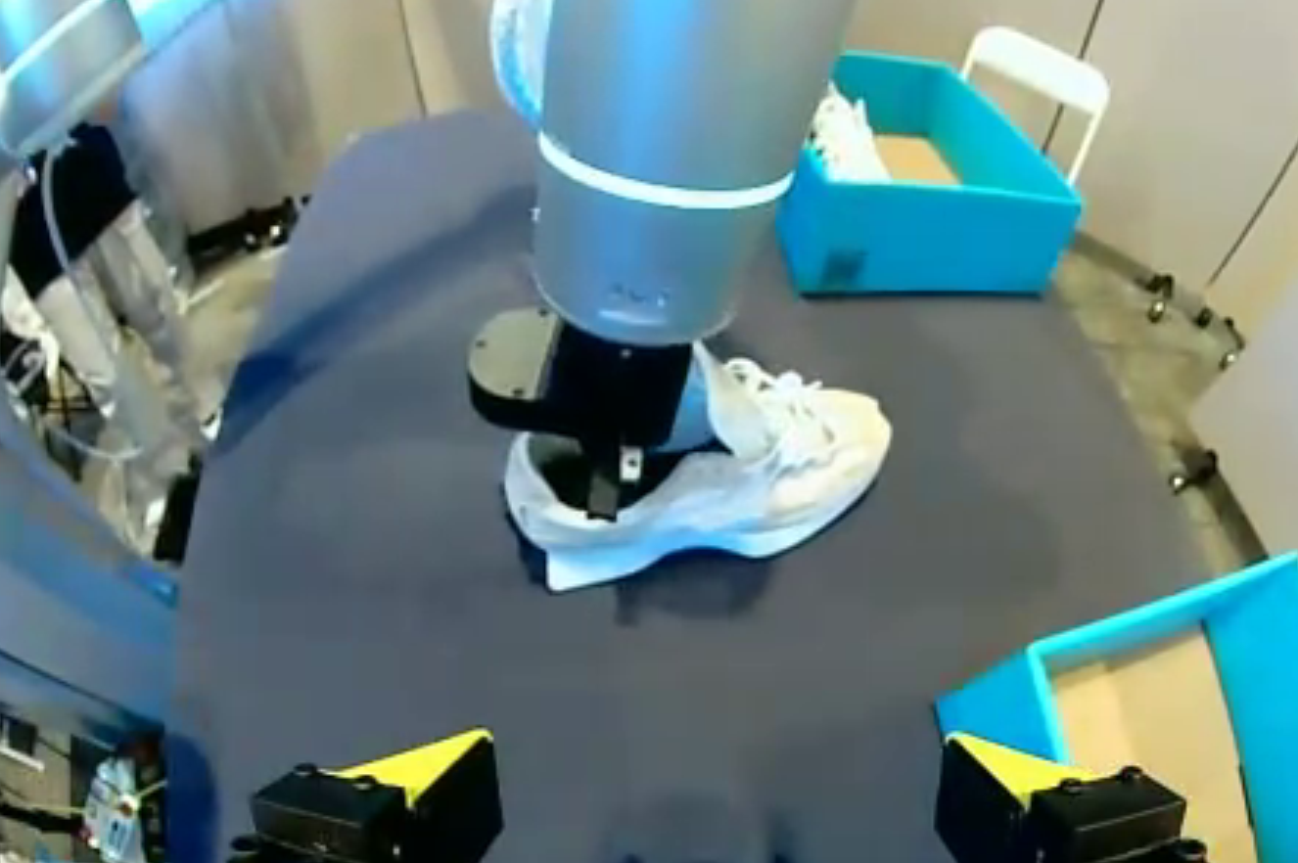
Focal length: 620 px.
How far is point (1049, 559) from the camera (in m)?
0.474
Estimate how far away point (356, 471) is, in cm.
48.1
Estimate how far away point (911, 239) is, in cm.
54.0
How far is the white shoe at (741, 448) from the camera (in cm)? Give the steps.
Real size ≈ 24.8 cm
Opposite edges: (545, 548), (849, 394)
Size in pixels = √((849 − 545)² + (548 − 394)²) = 341 px
Distance from the camera = focal length × real size ÷ size in pixels = 620 × 24.8 ÷ 341 = 45.1 cm
